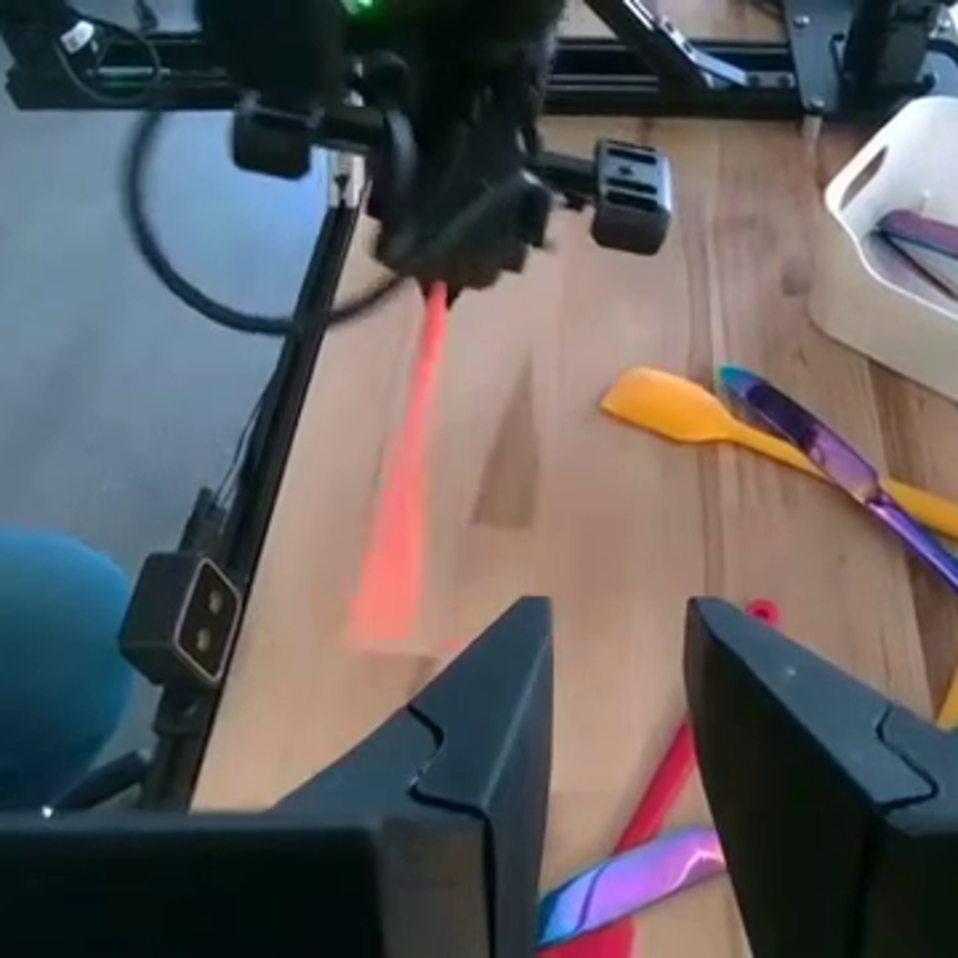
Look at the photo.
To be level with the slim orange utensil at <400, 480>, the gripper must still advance 0.326 m.
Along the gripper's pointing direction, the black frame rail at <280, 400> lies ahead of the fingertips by 0.374 m.
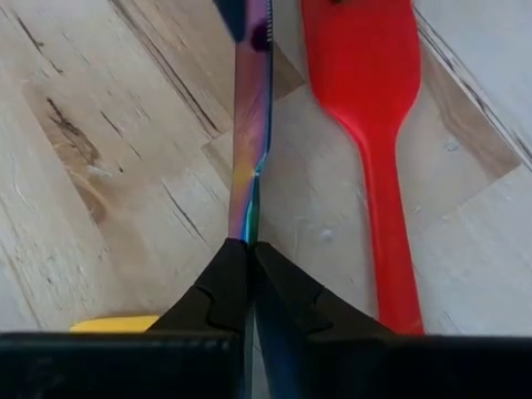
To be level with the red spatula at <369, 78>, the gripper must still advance 0.032 m.
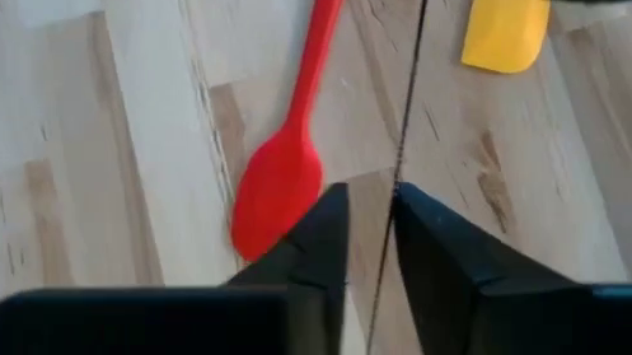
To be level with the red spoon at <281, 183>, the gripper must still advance 0.079 m.
